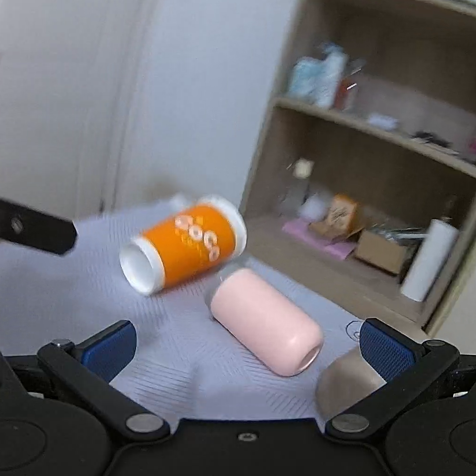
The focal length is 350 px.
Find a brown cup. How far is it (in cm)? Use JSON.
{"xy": [347, 380], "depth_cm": 23.7}
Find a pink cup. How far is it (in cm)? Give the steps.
Pixel: (265, 323)
Endpoints: (220, 282), (312, 363)
Span in the image = √((312 - 220)² + (363 - 282)²) = 123 px
Real span ≈ 11.2 cm
Distance from the camera = focal length × real span / span in the image = 350 × 11.2 / 123 = 31.9 cm
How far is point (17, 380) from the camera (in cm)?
6.3
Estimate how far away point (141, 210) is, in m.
0.534
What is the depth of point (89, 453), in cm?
4.5
